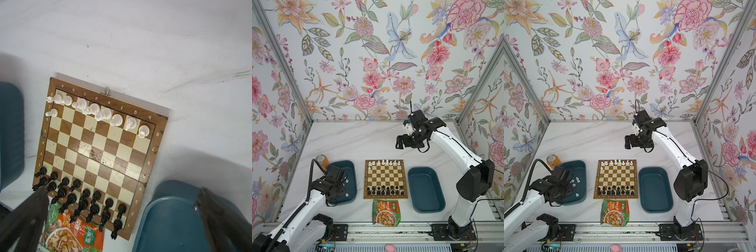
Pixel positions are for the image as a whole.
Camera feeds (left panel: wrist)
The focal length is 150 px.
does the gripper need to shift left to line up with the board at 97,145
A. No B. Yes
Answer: B
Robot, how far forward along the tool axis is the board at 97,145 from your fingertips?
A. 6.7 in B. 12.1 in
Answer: A
